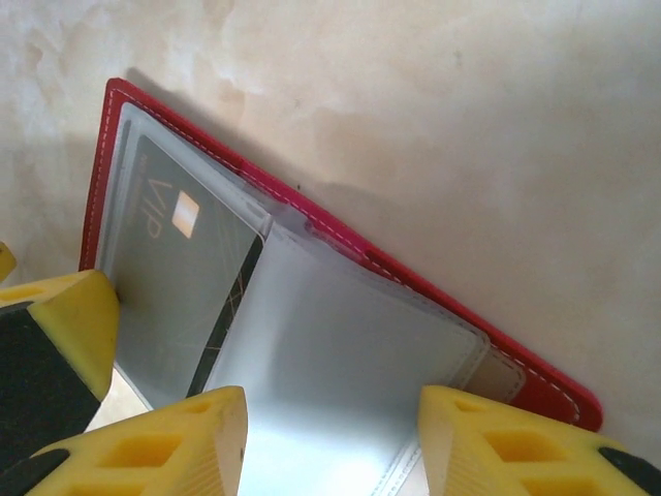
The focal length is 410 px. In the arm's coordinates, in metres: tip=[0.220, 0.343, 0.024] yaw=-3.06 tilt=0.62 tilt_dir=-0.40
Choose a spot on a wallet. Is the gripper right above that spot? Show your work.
Wallet: at (249, 289)
Where the gripper would land: (347, 393)
Offset right in the image ≈ -0.027 m
Offset up in the image ≈ 0.023 m
Image right, in the arm's axes = (cos(yaw), sin(yaw)) = (cos(-3.06), sin(-3.06)) = (-0.997, -0.082)
Image up, in the arm's axes = (-sin(yaw), cos(yaw)) = (0.082, -0.997)
Move = offset right × image right + offset up × image up = -0.027 × (-0.997, -0.082) + 0.023 × (0.082, -0.997) = (0.029, -0.021) m
Goal = tip + move = (0.220, 0.343) + (0.029, -0.021) = (0.249, 0.322) m
Length of the move = √(0.029² + (-0.021)²) = 0.036 m
Lined up (within 0.02 m)? 0.036 ≥ 0.02, so no
